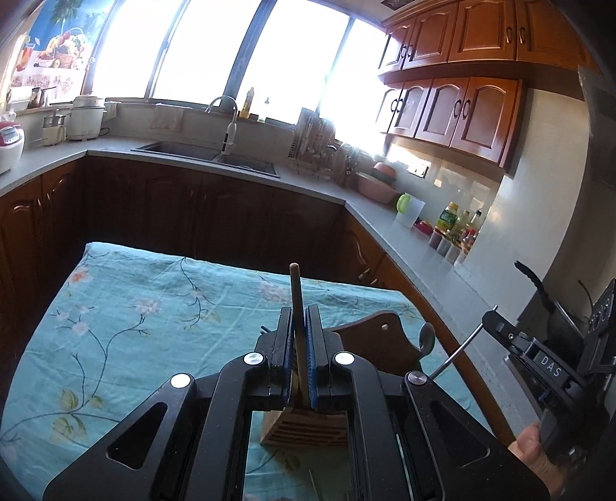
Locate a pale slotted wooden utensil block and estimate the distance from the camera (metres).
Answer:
(303, 426), 0.167 metres

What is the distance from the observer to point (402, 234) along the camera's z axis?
0.982 m

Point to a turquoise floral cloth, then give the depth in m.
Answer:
[127,308], 0.297 m

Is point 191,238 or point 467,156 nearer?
point 467,156

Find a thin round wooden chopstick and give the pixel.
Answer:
[295,292]

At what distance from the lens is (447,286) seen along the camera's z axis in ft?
2.117

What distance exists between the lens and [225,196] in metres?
1.081

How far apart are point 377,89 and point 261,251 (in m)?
1.535

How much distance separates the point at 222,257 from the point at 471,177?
143.8 centimetres

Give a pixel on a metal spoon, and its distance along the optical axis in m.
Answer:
(426, 337), 0.216 m

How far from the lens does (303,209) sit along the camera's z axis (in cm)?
117.7

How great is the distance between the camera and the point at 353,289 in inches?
22.15

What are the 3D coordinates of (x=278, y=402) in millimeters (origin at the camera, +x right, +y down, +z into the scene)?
(-6, 46, 63)

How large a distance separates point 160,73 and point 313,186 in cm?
151.6

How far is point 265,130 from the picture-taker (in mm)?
1413

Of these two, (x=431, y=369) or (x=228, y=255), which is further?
(x=228, y=255)

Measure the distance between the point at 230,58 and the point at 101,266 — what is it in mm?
1729

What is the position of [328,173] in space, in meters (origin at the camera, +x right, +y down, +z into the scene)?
(0.210, -0.527, 1.510)

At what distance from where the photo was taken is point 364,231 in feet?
3.172

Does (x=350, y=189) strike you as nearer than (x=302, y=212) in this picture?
No

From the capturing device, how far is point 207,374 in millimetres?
267

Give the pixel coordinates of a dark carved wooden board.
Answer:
[379, 339]
